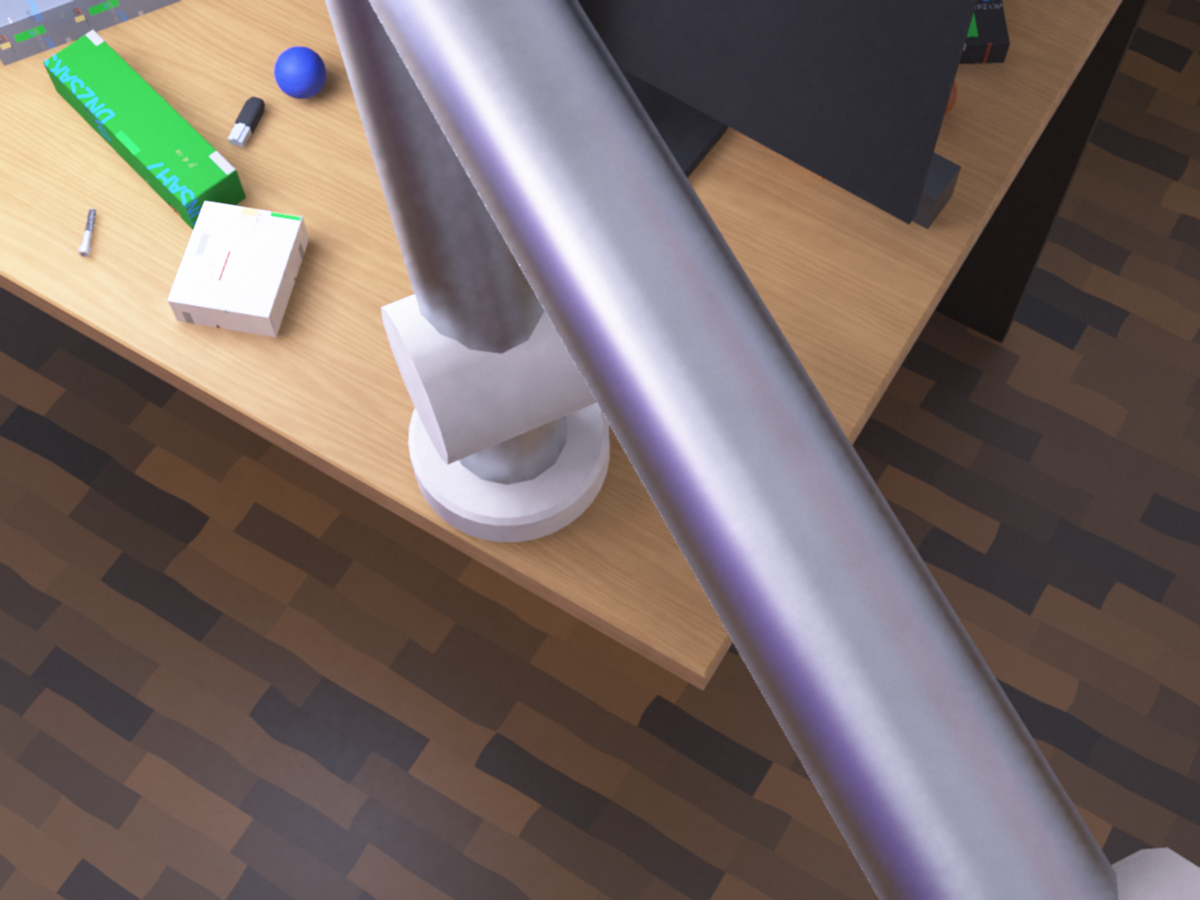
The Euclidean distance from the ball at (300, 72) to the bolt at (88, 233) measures 0.2 m.
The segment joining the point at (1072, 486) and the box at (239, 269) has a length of 1.1 m.
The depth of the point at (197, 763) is 1.7 m.
